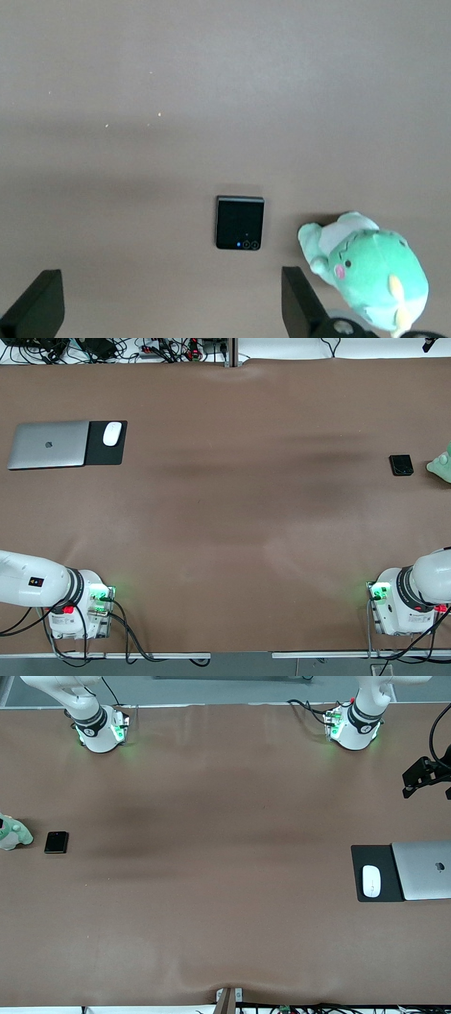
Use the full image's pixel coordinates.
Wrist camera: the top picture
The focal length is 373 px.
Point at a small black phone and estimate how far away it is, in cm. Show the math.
Location: (240, 223)
Endpoints: (238, 250), (240, 196)
Span in pixels = √((240 − 238)² + (250 − 196)²) = 54 px
Real span ≈ 8.6 cm
Distance from the camera = focal length × real span / span in pixels = 373 × 8.6 / 54 = 59.4 cm
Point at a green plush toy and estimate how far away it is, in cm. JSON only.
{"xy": [367, 277], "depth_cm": 40.7}
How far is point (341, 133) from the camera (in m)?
0.563
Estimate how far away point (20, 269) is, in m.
0.595
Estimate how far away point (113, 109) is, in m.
0.560
